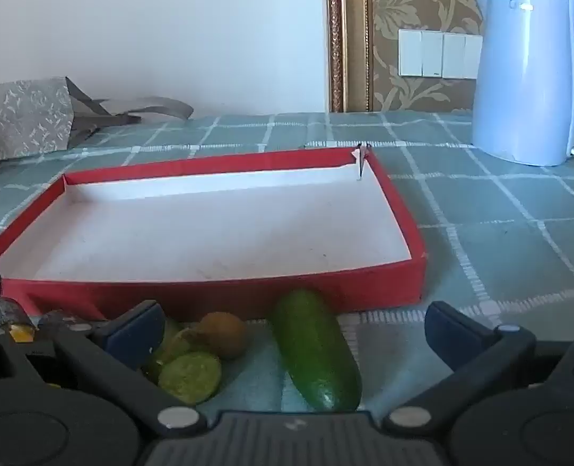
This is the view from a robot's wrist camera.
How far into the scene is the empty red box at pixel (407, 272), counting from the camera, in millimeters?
Around 219 mm.
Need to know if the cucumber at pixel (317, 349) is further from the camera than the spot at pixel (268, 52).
No.
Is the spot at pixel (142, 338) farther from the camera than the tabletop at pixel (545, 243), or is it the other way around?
The tabletop at pixel (545, 243).
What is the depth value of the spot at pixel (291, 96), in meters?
Around 0.802 m.
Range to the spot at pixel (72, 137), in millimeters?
Around 545 mm.
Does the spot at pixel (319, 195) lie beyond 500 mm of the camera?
No.
